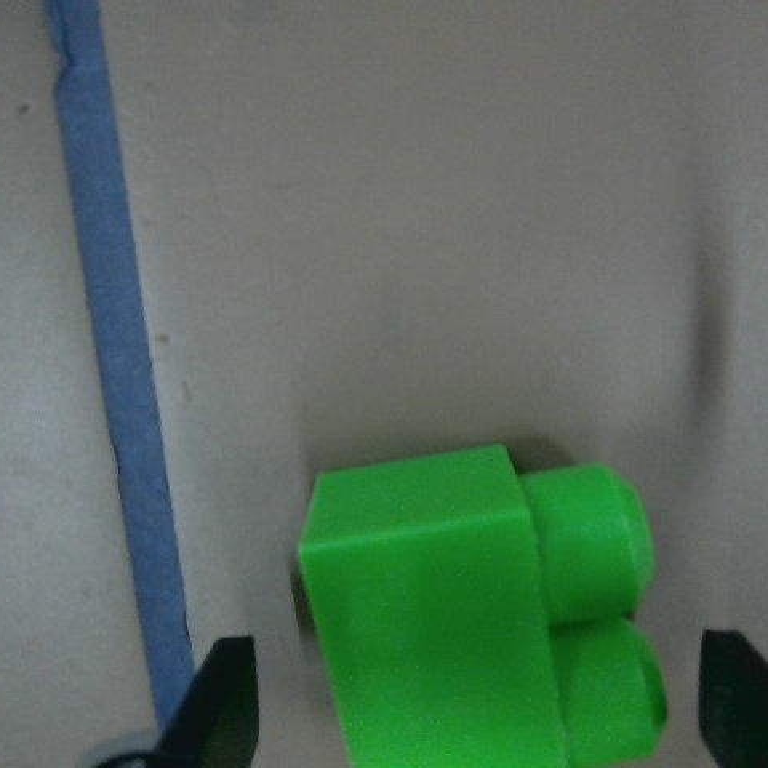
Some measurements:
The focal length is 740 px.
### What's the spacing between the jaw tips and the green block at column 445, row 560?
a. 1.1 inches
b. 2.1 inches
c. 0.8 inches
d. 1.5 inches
b.

